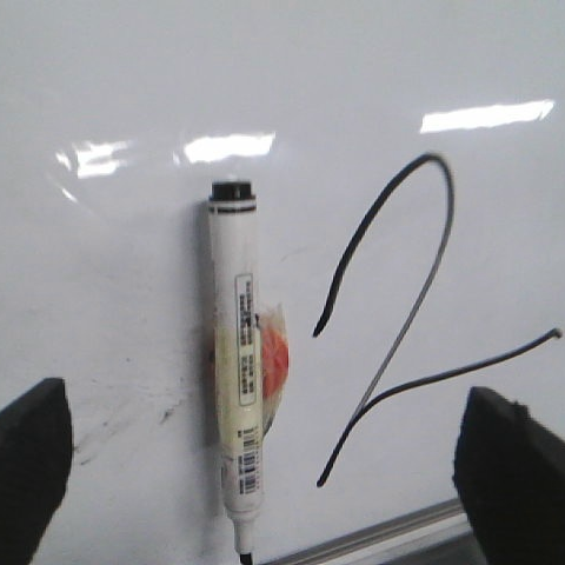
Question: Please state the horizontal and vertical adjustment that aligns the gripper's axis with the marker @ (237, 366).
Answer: In the gripper frame, pointing the fingers straight at the marker @ (237, 366) calls for a shift of 0.009 m to the left and 0.027 m down.

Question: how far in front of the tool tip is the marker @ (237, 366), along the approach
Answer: Along the gripper's pointing direction, the marker @ (237, 366) lies ahead of the fingertips by 0.067 m.

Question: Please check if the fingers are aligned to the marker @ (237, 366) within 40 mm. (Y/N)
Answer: Y

